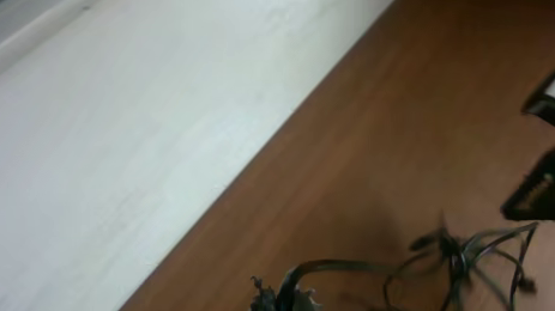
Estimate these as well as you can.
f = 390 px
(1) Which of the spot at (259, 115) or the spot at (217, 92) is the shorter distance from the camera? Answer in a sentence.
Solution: Depth-wise, of the spot at (259, 115) and the spot at (217, 92), the nearer is the spot at (217, 92).
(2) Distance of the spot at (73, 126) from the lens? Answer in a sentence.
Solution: In this image, the depth of the spot at (73, 126) is roughly 16.6 in.
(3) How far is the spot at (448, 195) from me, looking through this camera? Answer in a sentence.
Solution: Looking through the camera, the spot at (448, 195) is about 22.5 in away.
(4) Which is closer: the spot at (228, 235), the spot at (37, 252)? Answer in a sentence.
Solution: Comparing the spot at (228, 235) and the spot at (37, 252), the smaller distance from the camera belongs to the spot at (37, 252).
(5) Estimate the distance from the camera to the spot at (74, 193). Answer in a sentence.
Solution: The distance between the camera and the spot at (74, 193) comes out to 17.8 in.
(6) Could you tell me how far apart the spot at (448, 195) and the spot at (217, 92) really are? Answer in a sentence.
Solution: Going straight from the spot at (448, 195) to the spot at (217, 92) covers 14.7 in.
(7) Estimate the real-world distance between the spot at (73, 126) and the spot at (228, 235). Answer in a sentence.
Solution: As the crow flies, the spot at (73, 126) to the spot at (228, 235) is 11.2 in.
